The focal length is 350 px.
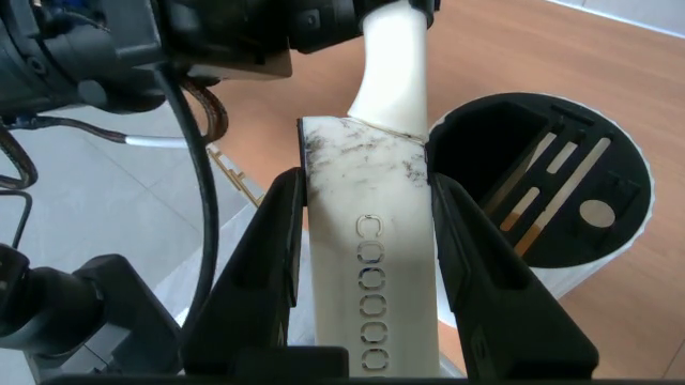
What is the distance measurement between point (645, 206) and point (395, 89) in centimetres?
18.8

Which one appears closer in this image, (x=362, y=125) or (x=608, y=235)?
(x=362, y=125)

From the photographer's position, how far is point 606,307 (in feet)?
1.161

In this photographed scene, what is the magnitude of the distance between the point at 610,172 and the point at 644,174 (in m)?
0.019

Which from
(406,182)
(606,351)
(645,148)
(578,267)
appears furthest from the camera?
(645,148)

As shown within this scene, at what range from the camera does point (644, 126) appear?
18.14 inches

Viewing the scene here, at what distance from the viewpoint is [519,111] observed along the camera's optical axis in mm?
267

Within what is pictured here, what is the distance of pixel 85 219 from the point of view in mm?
1215

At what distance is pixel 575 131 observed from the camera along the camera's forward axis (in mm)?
252

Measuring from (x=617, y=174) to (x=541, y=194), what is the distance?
0.050 m

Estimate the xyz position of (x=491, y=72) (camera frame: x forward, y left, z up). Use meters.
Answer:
(0.567, -0.242, 0.191)

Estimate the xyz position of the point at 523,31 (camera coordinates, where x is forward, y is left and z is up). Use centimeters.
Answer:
(60.7, -31.6, 27.5)

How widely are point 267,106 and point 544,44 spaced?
0.480 metres

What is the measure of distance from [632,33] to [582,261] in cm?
55.3

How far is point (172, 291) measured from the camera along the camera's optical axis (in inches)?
58.88

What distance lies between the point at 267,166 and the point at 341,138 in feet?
1.380

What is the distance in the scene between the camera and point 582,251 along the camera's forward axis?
0.680 feet

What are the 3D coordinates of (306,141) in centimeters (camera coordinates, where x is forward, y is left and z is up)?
(14.1, 1.4, 2.0)

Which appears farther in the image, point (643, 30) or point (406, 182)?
point (643, 30)

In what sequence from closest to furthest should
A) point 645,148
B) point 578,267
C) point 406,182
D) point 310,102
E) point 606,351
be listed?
1. point 406,182
2. point 578,267
3. point 606,351
4. point 645,148
5. point 310,102

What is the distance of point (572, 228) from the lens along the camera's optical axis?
0.216 m

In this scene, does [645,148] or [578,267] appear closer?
[578,267]

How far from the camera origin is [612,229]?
212 millimetres
